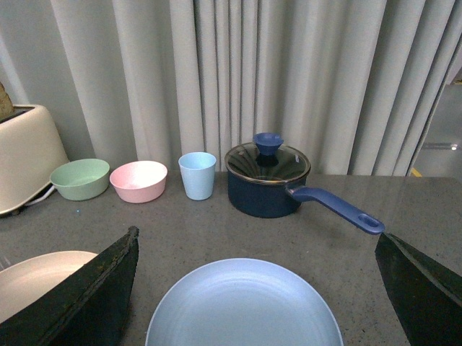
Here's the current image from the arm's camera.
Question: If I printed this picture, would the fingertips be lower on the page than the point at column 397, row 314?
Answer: no

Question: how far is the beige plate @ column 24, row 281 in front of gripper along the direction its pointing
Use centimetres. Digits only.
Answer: 19.6

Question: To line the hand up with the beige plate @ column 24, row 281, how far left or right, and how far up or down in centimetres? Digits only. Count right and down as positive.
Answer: (-29.9, 25.9)

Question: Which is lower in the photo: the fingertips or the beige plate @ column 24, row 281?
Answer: the beige plate @ column 24, row 281

